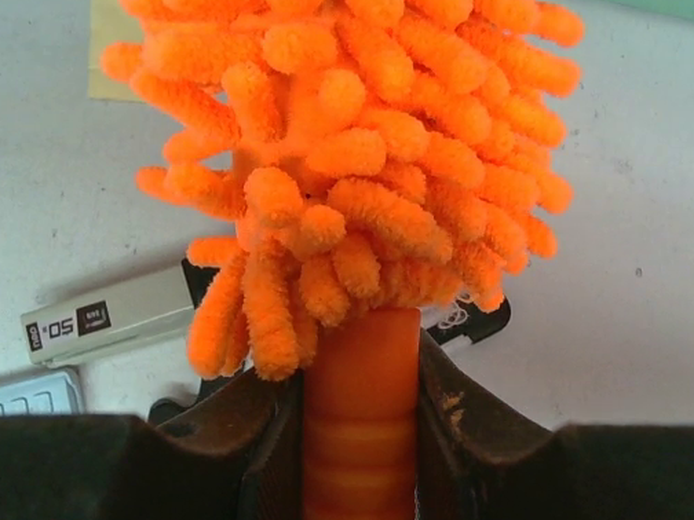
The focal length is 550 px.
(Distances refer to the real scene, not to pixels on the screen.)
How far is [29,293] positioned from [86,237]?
40 millimetres

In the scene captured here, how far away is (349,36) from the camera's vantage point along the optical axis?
92 mm

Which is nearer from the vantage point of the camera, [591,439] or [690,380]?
[591,439]

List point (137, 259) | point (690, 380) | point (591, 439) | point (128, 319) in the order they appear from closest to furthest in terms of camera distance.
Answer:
point (591, 439) → point (128, 319) → point (137, 259) → point (690, 380)

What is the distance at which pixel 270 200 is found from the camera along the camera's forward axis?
0.090 metres

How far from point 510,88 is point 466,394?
5.8 cm

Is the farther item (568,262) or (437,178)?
(568,262)

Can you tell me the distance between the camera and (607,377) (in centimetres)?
32.6

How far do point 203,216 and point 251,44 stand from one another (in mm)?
226

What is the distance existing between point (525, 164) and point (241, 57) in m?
0.056

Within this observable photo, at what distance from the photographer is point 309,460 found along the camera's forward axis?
0.105 m

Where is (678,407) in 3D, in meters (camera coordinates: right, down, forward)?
(0.207, 0.093, 0.329)

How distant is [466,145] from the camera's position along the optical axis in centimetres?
9.8

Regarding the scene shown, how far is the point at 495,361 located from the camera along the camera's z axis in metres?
0.318

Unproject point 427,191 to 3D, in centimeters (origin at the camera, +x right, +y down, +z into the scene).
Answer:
(1.5, -1.2, 9.8)

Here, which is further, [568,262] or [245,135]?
[568,262]

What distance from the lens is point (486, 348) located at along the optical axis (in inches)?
12.53

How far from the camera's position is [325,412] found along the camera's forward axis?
104mm

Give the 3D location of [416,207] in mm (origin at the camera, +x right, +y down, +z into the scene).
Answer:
(12, -9, 92)

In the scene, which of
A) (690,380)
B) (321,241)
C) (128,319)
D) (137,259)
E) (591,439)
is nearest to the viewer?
(591,439)

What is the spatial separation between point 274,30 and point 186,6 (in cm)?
1.5

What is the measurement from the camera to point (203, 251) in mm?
117

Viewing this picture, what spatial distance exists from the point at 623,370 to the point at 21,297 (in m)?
0.346
